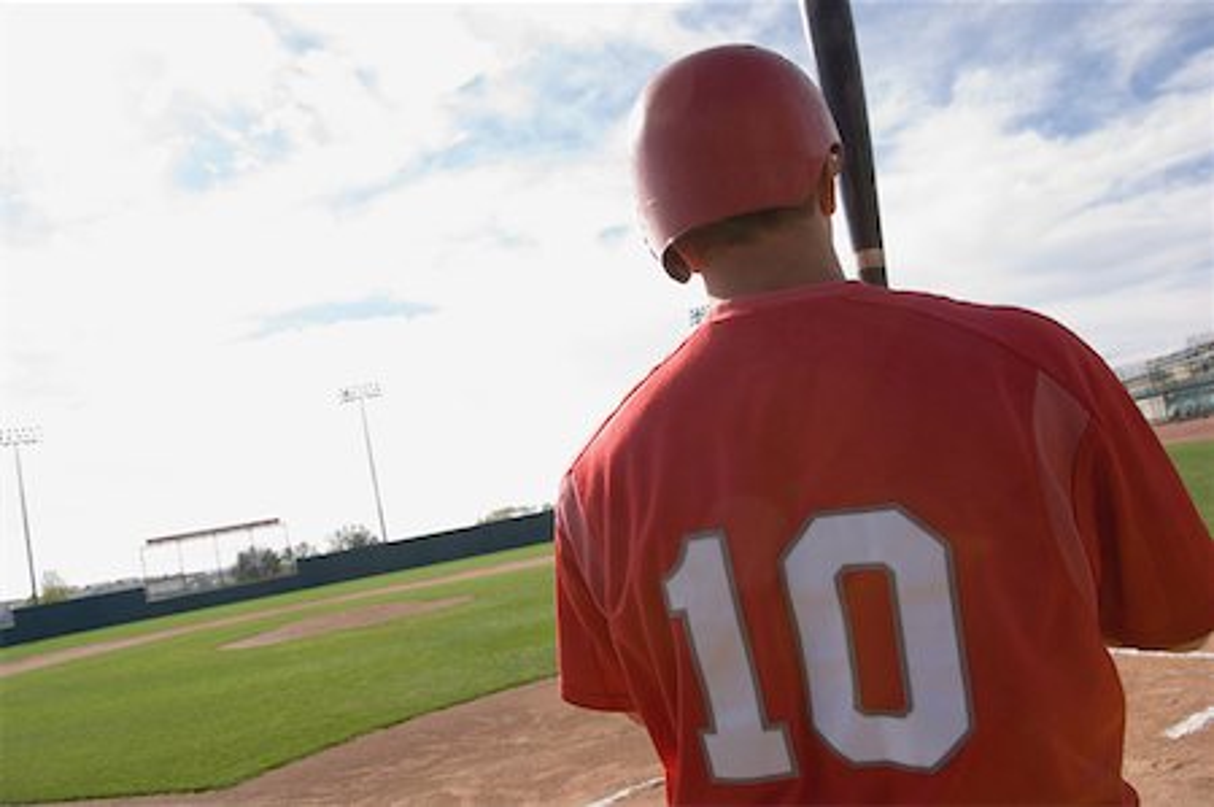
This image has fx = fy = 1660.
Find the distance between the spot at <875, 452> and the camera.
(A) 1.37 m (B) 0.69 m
(A)
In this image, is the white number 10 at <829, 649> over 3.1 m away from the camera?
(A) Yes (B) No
(B)
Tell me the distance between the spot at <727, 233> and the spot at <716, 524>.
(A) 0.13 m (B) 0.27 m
(B)
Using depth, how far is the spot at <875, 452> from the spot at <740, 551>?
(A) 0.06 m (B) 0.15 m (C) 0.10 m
(B)
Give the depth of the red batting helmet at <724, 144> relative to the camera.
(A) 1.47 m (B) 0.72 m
(A)
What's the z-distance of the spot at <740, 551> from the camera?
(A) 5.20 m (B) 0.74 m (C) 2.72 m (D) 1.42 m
(D)
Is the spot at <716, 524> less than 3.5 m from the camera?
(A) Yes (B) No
(A)
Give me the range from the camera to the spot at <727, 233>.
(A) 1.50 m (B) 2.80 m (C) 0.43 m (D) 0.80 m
(A)
